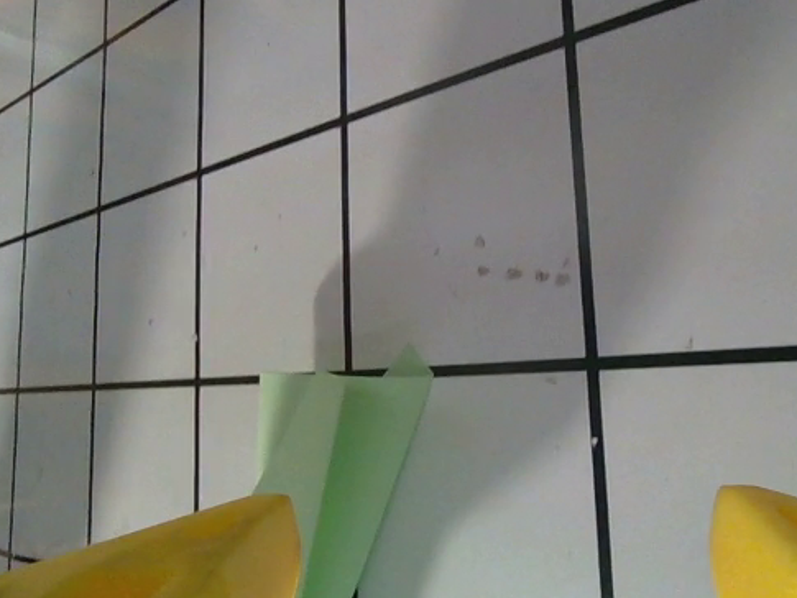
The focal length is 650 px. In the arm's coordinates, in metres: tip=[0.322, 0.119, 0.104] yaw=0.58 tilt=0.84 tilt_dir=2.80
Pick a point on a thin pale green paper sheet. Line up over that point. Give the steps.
Thin pale green paper sheet: at (334, 431)
Spot straight below the gripper: (699, 465)
Gap right in the picture ≈ -0.134 m
Gap up in the picture ≈ 0.008 m
Picture right, in the arm's axes = (cos(yaw), sin(yaw)) = (cos(0.58), sin(0.58)) = (0.836, 0.548)
Picture up, in the arm's axes = (-sin(yaw), cos(yaw)) = (-0.548, 0.836)
Move = gap right × picture right + gap up × picture up = -0.134 × (0.836, 0.548) + 0.008 × (-0.548, 0.836) = (-0.116, -0.067) m
Target = tip + move = (0.322, 0.119) + (-0.116, -0.067) = (0.206, 0.052) m
Distance to move = √((-0.116)² + (-0.067)²) = 0.134 m
Lined up to begin with (within 0.02 m)? 0.134 ≥ 0.02, so no
